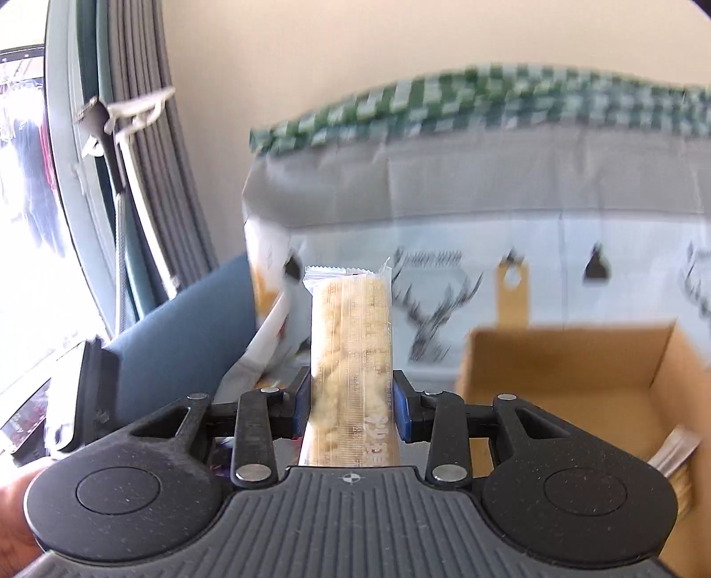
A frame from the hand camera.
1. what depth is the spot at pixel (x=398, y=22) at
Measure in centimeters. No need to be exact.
Approximately 60 cm.
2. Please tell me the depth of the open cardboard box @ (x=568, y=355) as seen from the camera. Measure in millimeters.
Maybe 335 mm.
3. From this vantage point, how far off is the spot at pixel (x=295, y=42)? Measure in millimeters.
Its depth is about 699 mm.
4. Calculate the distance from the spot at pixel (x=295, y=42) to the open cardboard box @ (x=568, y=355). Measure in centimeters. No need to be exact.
Around 95 cm, point to point.
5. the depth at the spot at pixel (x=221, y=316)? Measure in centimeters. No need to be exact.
It's roughly 50 cm from the lens.
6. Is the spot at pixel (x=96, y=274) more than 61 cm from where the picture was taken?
Yep.
